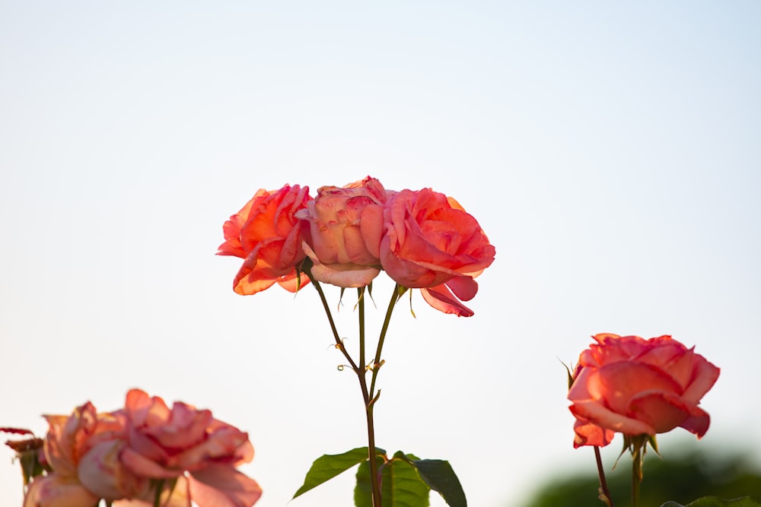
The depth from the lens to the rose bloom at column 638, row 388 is 69.0 centimetres.
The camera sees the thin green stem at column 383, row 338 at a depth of 77.3 centimetres.
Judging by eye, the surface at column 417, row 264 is 74.1 centimetres from the camera.
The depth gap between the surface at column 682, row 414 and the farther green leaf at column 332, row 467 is 14.0 centimetres.
